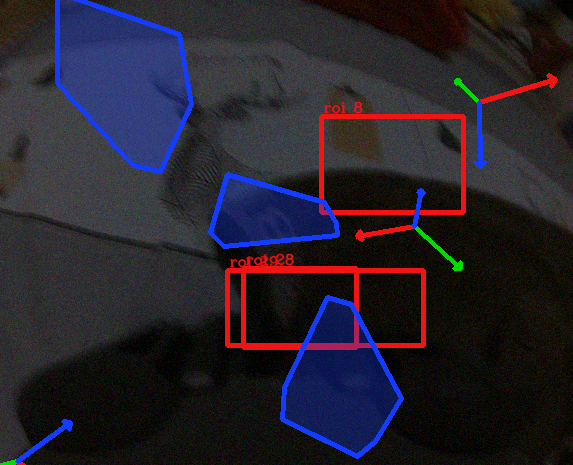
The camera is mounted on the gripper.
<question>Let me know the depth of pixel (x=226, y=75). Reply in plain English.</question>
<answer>That's 0.280 metres.</answer>
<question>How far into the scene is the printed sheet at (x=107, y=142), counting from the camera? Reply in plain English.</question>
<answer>Roughly 0.215 metres from the viewpoint.</answer>
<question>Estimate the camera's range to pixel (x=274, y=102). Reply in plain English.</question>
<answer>0.271 metres.</answer>
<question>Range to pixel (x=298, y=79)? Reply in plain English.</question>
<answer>I'd estimate 0.300 metres.</answer>
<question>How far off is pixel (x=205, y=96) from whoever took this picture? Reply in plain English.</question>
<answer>Around 0.259 metres.</answer>
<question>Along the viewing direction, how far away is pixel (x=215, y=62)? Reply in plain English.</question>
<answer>It's roughly 0.291 metres from the lens.</answer>
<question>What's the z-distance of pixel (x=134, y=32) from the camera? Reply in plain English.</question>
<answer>It's about 0.314 metres away.</answer>
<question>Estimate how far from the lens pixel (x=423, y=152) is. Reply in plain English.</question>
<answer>The depth is 0.294 metres.</answer>
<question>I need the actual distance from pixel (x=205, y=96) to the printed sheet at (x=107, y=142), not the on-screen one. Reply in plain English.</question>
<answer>Roughly 0.118 metres in a straight line.</answer>
